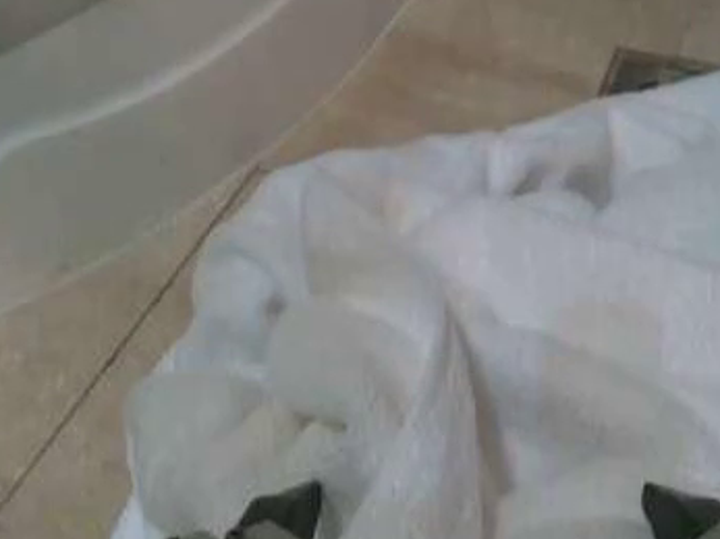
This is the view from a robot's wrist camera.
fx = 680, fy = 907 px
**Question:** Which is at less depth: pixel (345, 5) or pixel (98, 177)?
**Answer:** Pixel (98, 177).

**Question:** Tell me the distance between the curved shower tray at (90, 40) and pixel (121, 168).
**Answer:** 6.3 cm.

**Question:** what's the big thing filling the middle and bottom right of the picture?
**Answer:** it's a crumpled white cloth, maybe a towel or sheet.

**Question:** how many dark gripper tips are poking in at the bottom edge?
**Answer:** there are two dark gripper tips at the bottom edge.

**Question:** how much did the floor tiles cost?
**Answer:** i can't tell what the floor tiles cost from a photo.

